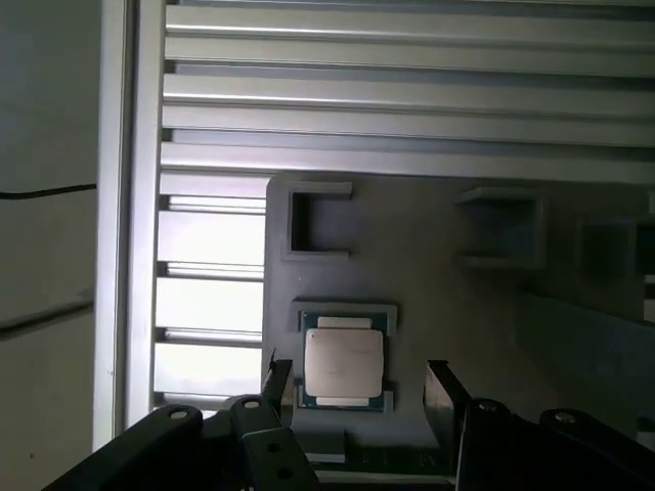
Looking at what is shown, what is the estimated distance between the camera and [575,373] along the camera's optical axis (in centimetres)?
17.0

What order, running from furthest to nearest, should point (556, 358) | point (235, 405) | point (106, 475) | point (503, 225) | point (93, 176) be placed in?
point (93, 176) > point (503, 225) > point (556, 358) > point (235, 405) > point (106, 475)

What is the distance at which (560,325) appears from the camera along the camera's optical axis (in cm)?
18.1

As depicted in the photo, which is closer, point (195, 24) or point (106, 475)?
point (106, 475)

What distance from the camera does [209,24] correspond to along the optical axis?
235 millimetres

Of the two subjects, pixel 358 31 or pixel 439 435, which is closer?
pixel 439 435

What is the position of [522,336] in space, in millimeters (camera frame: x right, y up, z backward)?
(107, -47, -222)

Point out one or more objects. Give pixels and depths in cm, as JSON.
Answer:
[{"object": "chip", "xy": [358, 397], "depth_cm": 22.0}]

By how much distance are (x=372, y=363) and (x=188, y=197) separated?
14.3 centimetres

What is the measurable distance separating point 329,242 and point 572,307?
0.123 m

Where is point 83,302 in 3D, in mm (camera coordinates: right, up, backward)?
(-668, -141, -1093)

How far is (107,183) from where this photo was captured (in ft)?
0.783

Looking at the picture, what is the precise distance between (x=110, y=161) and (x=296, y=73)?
0.122 m

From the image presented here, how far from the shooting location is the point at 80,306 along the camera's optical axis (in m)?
1.093

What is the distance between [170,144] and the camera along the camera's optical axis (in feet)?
0.782

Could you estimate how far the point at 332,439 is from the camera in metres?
0.229

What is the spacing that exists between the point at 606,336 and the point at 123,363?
0.251 m

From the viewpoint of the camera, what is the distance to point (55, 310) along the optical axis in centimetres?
109.4
